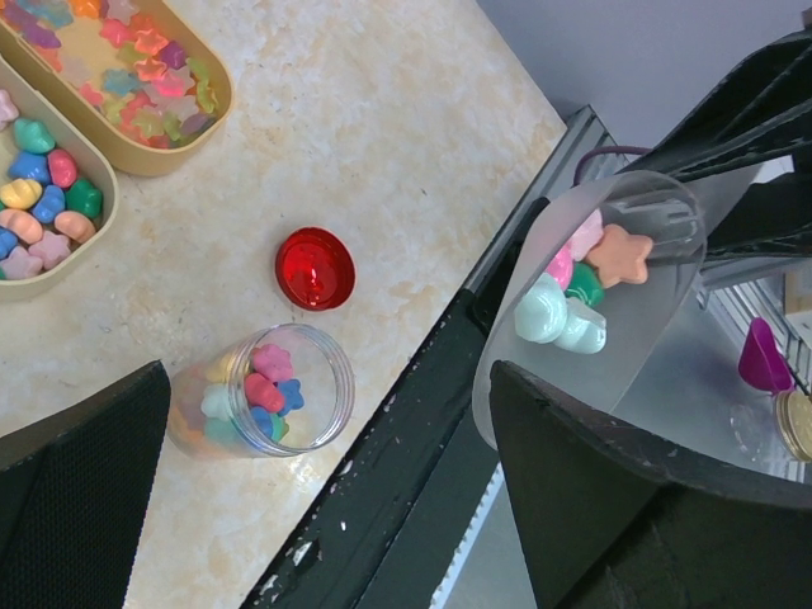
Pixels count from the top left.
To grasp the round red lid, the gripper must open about 6.4 cm.
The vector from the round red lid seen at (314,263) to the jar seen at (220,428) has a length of 17.9 cm.
